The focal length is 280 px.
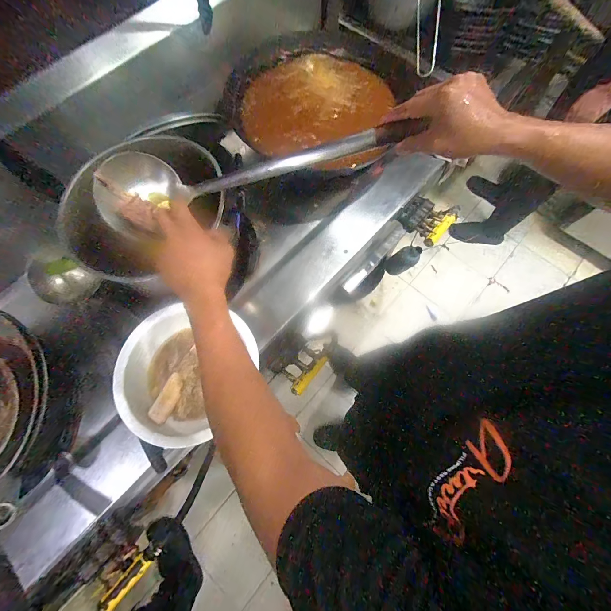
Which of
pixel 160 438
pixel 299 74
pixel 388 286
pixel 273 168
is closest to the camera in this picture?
pixel 273 168

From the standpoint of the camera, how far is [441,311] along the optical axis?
1342mm

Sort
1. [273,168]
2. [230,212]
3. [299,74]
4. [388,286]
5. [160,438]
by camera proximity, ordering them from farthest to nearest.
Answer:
[388,286] → [299,74] → [230,212] → [160,438] → [273,168]

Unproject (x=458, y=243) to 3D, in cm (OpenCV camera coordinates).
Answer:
(76.9, -31.3, 142.5)

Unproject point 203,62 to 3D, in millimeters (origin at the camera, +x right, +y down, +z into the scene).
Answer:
(-241, -575, 670)

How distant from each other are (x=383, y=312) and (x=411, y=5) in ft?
3.233

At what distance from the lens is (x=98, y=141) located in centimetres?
64.9

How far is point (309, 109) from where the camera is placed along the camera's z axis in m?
0.688

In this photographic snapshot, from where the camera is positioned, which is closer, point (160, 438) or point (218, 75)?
point (160, 438)

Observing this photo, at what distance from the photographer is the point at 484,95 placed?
303mm

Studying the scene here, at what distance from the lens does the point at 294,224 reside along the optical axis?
689mm

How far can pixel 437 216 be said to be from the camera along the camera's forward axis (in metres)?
0.728

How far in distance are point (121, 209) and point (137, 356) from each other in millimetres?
249

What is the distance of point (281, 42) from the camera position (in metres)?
0.702

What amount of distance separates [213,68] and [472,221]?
1.337 metres

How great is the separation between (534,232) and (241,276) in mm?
1506

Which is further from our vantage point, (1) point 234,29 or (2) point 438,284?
(2) point 438,284

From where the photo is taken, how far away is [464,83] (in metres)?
0.306

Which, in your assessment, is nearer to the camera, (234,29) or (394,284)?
(234,29)

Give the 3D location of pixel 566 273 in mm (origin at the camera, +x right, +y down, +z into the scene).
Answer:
(1260, -153, 1372)

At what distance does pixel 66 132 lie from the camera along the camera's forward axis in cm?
61.1

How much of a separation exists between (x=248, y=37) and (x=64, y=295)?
74.2cm

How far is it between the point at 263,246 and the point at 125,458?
1.700ft
